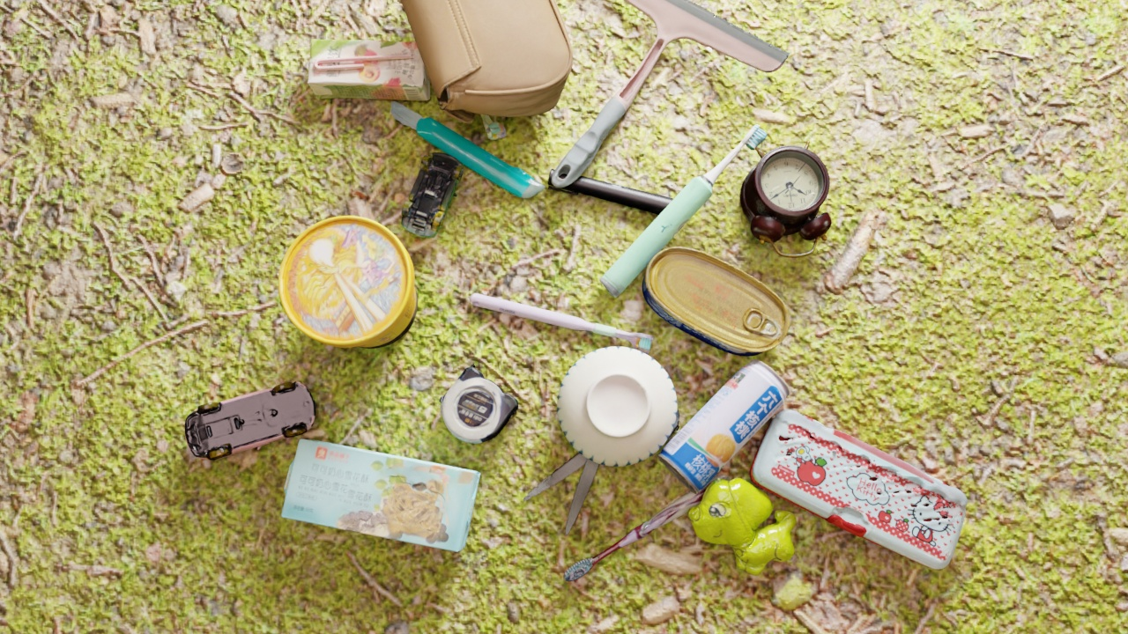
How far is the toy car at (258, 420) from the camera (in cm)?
78.7
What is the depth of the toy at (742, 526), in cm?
77.0
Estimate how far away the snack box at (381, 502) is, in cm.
76.6
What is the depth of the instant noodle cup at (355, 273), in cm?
76.8
